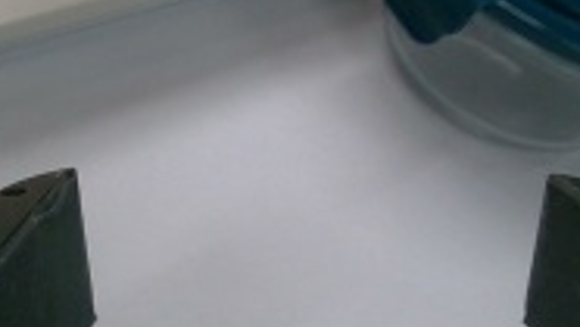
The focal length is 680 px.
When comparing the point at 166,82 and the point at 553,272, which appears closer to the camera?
the point at 553,272

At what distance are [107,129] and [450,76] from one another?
15.1cm

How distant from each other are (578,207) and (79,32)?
0.221m

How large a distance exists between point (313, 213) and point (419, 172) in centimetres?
5.2

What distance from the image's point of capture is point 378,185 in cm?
26.5

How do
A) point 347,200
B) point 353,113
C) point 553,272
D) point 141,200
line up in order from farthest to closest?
point 353,113, point 347,200, point 141,200, point 553,272

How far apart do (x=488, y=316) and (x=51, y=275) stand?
18.6cm

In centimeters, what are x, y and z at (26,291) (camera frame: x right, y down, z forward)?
(-3.4, 1.6, 8.4)

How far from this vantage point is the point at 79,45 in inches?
10.54

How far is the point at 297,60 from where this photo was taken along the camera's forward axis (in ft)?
0.970

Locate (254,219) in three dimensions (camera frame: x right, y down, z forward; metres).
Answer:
(-0.013, 0.020, 0.240)

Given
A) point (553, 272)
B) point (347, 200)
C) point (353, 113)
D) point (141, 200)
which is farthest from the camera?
point (353, 113)

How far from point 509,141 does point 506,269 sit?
65mm

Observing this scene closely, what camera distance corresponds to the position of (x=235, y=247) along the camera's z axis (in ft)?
0.757

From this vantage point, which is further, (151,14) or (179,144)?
(151,14)

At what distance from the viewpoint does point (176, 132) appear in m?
0.254

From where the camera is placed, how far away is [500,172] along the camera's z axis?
0.942 feet

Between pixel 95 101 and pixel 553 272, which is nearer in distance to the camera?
pixel 553 272

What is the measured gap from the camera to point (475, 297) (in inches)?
9.64

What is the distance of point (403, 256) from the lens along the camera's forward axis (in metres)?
0.248

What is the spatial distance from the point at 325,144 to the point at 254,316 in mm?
82

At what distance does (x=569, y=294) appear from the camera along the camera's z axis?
100 mm

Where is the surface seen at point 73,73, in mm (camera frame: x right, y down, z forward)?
(-83, -34, 259)
